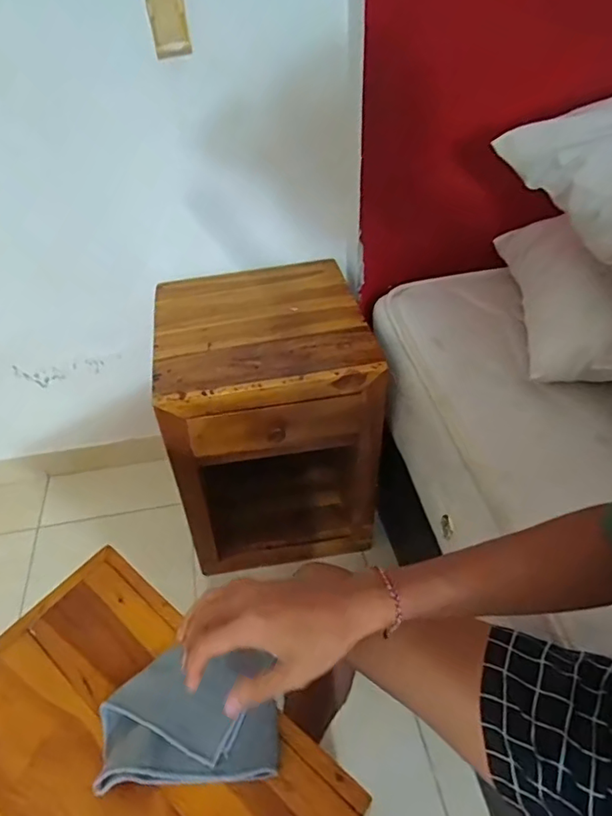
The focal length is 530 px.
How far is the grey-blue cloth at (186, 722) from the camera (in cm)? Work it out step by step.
Opposite edges: (100, 720), (277, 720)
True size ≈ 15.3 cm
Size in pixels = 277 - 100 = 177 px
Distance from the camera = focal length × true size / size in pixels = 530 × 15.3 / 177 = 45.8 cm
